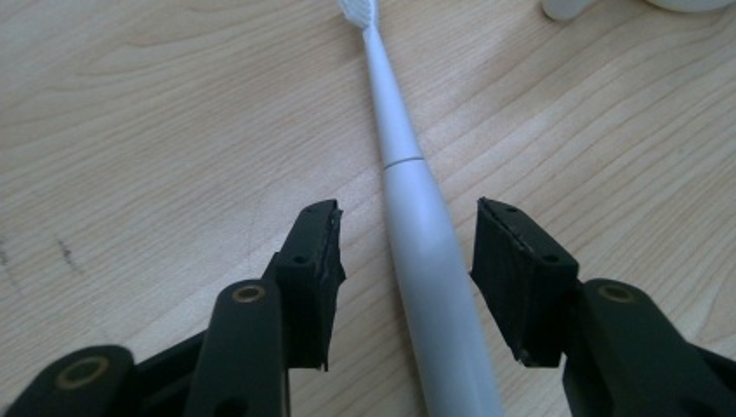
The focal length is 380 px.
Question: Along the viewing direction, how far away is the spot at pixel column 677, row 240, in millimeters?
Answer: The spot at pixel column 677, row 240 sits about 153 mm away.

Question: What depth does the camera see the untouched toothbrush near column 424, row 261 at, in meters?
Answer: The depth is 0.130 m.

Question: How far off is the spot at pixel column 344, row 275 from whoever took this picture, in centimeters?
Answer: The camera is 14.5 cm from the spot at pixel column 344, row 275.

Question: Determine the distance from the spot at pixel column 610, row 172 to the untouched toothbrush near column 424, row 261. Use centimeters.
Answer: They're about 9.2 cm apart.

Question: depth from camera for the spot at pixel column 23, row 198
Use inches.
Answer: About 5.8 in.

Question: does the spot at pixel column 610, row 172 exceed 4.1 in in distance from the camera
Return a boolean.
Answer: True

